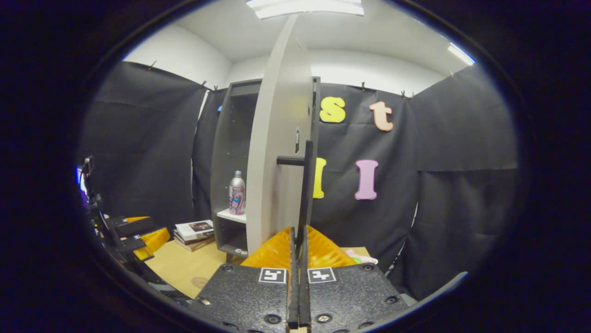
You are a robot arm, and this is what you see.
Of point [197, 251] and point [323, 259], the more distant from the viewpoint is point [197, 251].
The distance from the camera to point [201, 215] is 34.6 inches.
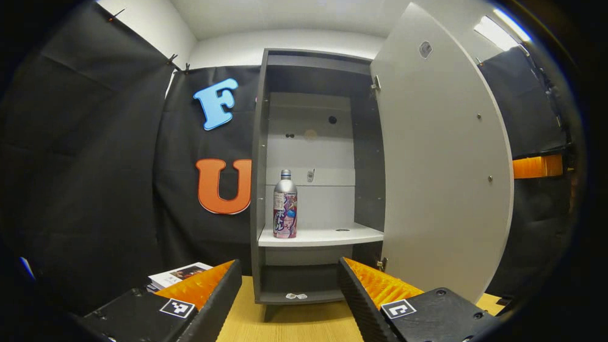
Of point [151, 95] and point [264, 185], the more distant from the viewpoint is point [151, 95].
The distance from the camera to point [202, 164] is 33.0 inches.
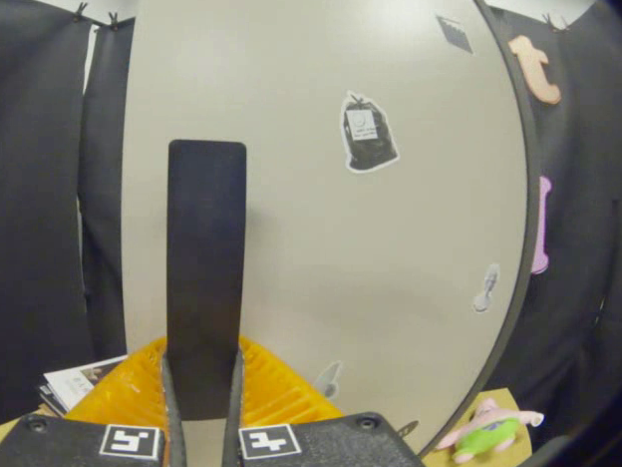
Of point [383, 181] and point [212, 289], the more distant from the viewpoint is point [383, 181].
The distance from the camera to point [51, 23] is 19.3 inches.
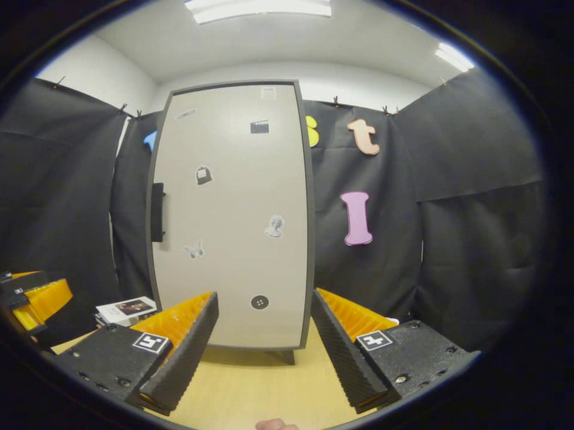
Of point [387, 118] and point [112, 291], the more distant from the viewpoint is point [387, 118].
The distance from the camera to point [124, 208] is 32.1 inches.
